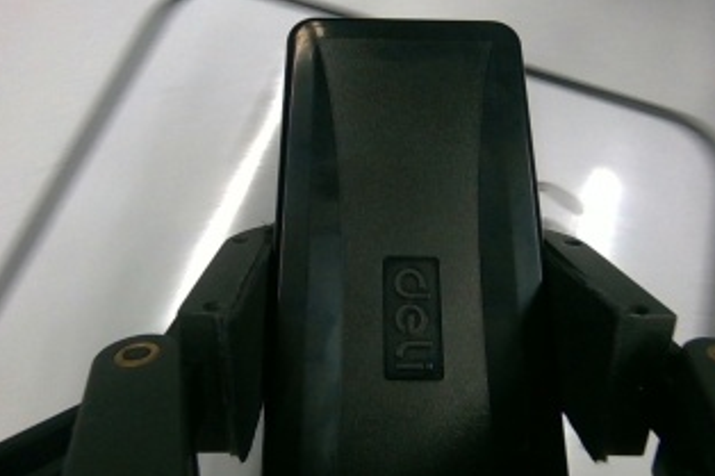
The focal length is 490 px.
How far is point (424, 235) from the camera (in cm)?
8.0
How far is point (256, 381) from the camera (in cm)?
7.3
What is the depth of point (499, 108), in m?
0.09
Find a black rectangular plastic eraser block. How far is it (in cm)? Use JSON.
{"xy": [413, 404], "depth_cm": 7.1}
